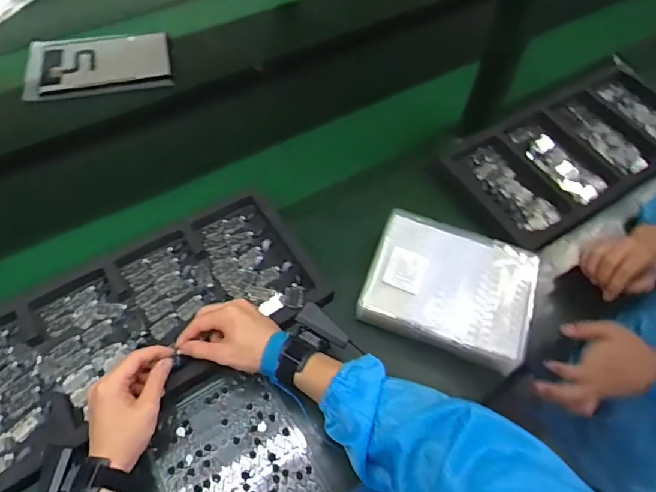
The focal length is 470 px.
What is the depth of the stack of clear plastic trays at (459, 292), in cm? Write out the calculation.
Opposite edges: (372, 258), (532, 319)
Physical size ≈ 24.2 cm
Size in the image = √((532 − 372)² + (319 − 258)²) = 171 px
Depth = focal length × physical size / size in the image = 470 × 24.2 / 171 = 66.5 cm
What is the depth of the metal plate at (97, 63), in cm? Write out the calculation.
Opposite edges: (24, 75), (171, 63)
Physical size ≈ 29.9 cm
Size in the image = √((171 − 24)² + (75 − 63)²) = 147 px
Depth = focal length × physical size / size in the image = 470 × 29.9 / 147 = 95.6 cm
